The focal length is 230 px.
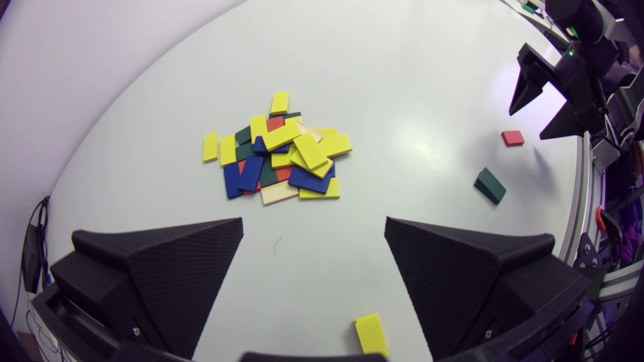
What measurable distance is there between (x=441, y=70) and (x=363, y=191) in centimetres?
24.7

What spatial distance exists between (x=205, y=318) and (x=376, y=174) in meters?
0.213

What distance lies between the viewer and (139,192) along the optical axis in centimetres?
27.5

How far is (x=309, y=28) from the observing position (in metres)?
0.388

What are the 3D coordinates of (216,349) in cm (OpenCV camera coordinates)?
(-10.6, 20.4, 17.3)

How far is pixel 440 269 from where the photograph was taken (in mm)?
63

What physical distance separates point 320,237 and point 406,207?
0.307 feet

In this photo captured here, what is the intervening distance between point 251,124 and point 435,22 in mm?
440

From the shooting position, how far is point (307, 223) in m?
0.229

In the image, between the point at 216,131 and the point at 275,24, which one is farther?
the point at 275,24

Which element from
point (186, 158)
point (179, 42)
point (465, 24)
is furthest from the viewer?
point (179, 42)

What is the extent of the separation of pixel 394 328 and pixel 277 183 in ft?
0.647

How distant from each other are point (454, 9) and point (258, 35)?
1.638ft

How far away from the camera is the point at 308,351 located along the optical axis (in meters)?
0.169

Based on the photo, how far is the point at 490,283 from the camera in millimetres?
39

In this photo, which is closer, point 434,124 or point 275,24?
point 434,124

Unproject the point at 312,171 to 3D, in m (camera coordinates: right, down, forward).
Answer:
(0.000, 0.007, 0.235)

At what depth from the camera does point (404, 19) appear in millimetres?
379

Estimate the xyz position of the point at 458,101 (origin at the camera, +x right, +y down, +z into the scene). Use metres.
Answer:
(0.211, -0.091, 0.272)

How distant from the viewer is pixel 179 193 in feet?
0.868

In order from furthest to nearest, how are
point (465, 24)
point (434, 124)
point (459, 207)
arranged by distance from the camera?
point (465, 24), point (434, 124), point (459, 207)

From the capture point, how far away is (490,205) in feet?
0.670

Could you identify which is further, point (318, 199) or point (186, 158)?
point (186, 158)
